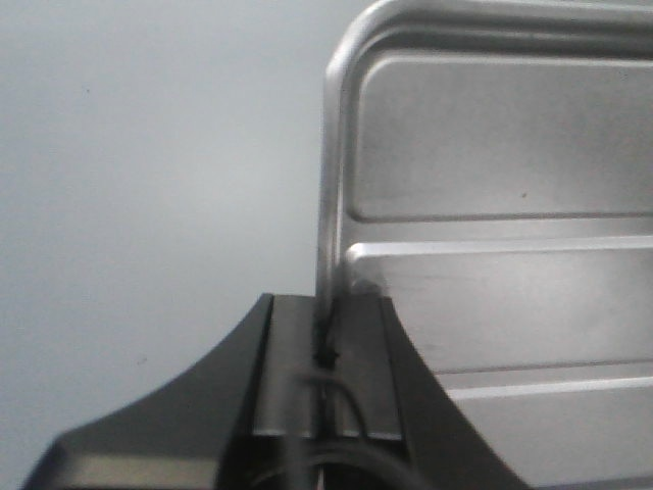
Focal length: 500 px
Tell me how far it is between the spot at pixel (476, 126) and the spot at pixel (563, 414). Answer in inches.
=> 4 inches
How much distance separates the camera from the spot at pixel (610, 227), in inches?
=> 6 inches
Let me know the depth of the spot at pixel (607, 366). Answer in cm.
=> 15 centimeters
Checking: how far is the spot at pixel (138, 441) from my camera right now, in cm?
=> 6 centimeters
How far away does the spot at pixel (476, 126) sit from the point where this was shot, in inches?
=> 5 inches
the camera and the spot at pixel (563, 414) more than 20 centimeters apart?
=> no
